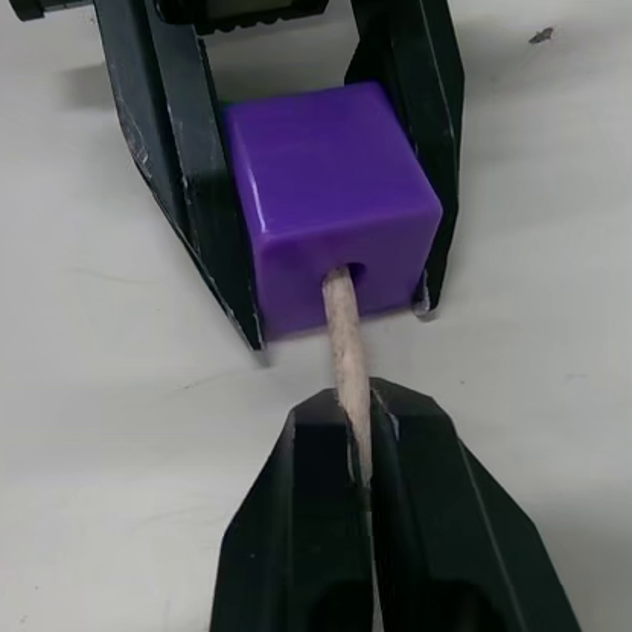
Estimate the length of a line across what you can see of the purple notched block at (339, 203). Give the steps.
Real span ≈ 3.1 cm
Edge pixels: (246, 221), (431, 187)
Span in the image = √((431 - 246)² + (221 - 187)²) = 188 px
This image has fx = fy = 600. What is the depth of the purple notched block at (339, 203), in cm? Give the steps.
Depth = focal length · real span / span in the image = 600 · 3.1 / 188 = 9.9 cm
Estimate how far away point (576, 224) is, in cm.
12.2
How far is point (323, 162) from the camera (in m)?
0.10
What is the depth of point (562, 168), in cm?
12.8
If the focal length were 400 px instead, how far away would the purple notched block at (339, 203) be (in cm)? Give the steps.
Depth = focal length · real span / span in the image = 400 · 3.1 / 188 = 6.6 cm
